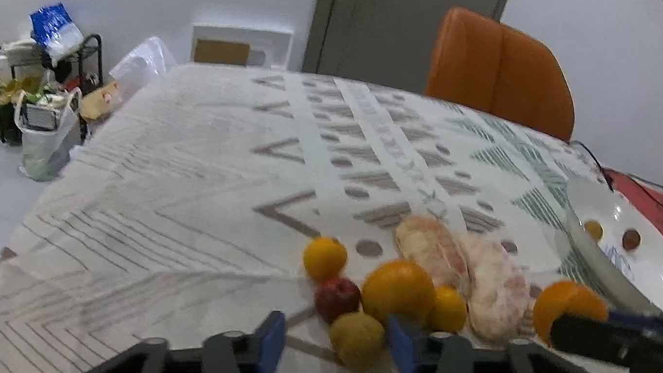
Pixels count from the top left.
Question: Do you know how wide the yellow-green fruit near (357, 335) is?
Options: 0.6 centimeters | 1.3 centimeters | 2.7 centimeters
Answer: 2.7 centimeters

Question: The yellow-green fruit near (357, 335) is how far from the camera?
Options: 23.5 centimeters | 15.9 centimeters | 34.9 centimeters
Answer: 15.9 centimeters

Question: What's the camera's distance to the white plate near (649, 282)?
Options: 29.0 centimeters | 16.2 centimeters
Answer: 29.0 centimeters

